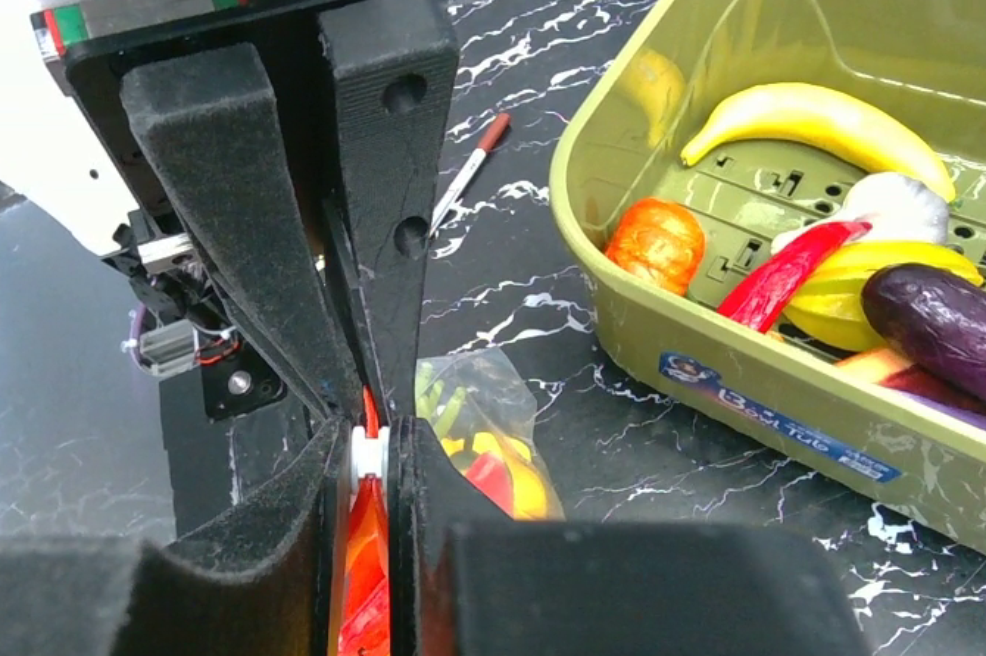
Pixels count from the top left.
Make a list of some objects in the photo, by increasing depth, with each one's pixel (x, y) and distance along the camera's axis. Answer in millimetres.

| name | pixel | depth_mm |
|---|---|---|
| red chili pepper | [758, 302] | 359 |
| orange pumpkin | [661, 243] | 364 |
| yellow banana | [852, 130] | 410 |

